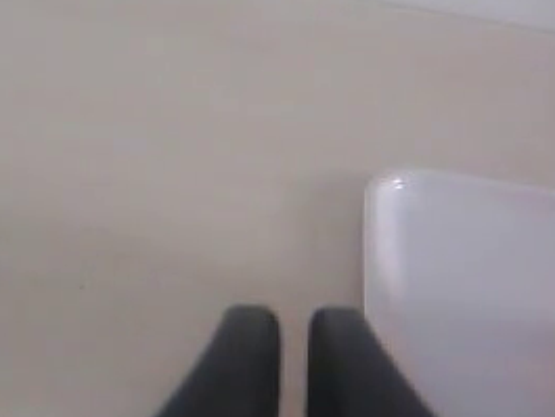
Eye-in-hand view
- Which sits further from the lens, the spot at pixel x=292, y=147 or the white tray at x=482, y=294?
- the spot at pixel x=292, y=147
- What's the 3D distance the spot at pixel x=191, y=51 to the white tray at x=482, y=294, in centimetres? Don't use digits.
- twenty-three centimetres
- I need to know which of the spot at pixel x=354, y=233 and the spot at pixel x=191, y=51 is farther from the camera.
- the spot at pixel x=191, y=51
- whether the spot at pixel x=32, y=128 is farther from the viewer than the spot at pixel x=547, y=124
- no
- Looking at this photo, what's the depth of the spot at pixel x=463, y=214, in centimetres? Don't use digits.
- forty-eight centimetres
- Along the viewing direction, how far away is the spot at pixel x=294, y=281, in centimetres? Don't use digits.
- forty-three centimetres
